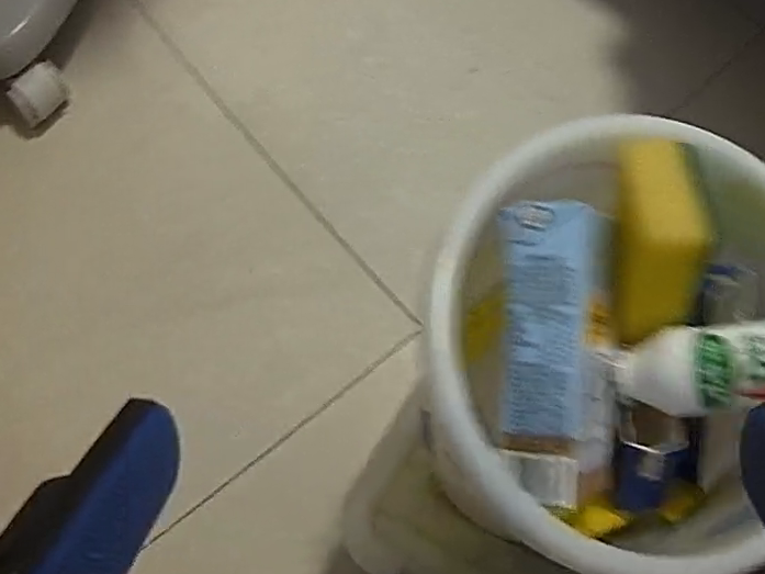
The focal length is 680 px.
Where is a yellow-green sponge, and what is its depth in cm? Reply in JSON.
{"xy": [662, 243], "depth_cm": 24.4}
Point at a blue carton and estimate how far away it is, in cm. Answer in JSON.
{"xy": [541, 330], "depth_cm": 25.2}
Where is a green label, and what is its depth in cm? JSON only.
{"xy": [761, 369], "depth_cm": 23.1}
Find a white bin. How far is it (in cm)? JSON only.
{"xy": [486, 495], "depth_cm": 20.1}
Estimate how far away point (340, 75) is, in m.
0.664
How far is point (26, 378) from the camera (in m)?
0.479
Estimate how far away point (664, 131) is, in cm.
27.8
